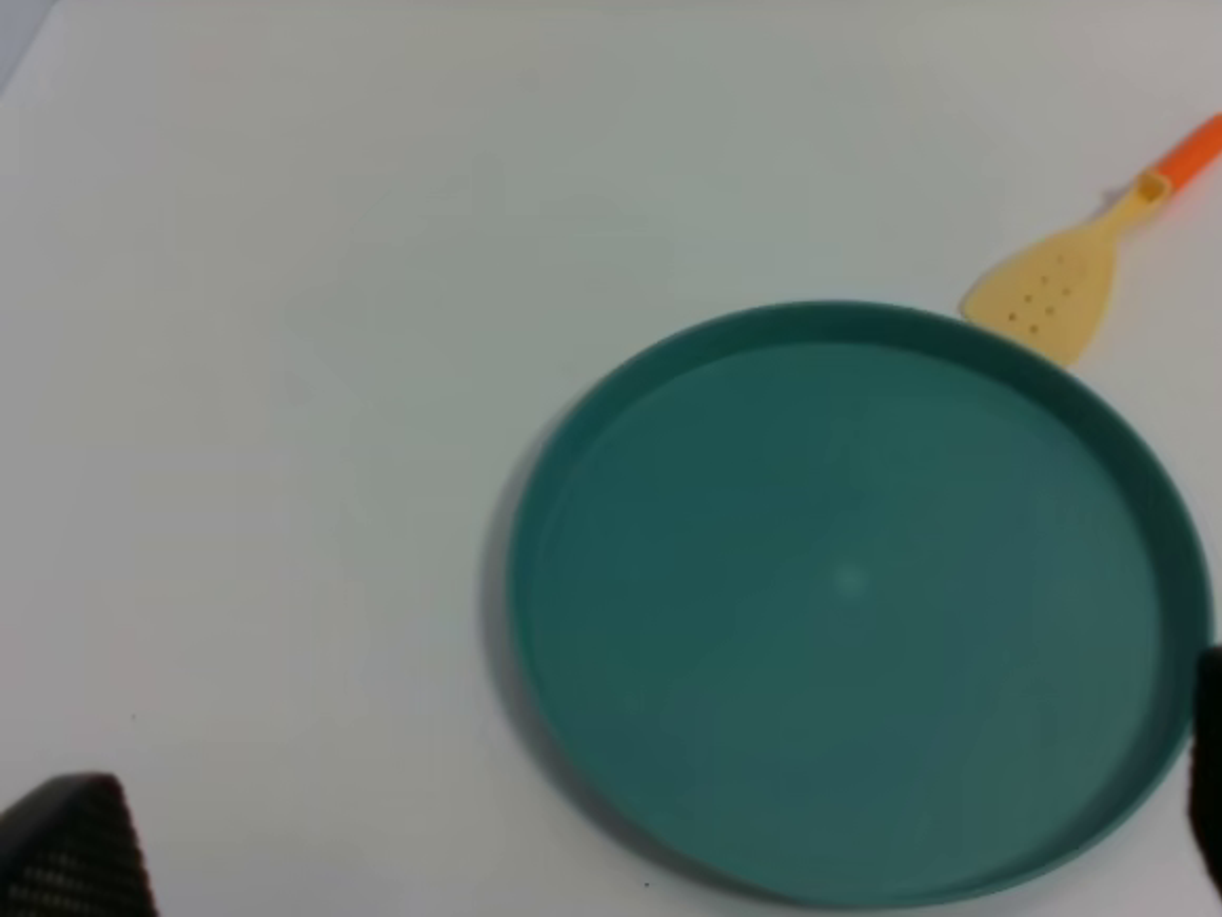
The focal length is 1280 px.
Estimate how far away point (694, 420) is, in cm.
47.0
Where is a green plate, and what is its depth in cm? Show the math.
Pixel: (635, 603)
Opposite edges: (508, 605), (1210, 605)
Span in pixels = 1210 - 508 = 702 px
True span ≈ 22.5 cm
Distance from the camera = focal length × true span / span in pixels = 1280 × 22.5 / 702 = 41.0 cm
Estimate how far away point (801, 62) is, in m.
0.630
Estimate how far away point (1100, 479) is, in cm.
45.2
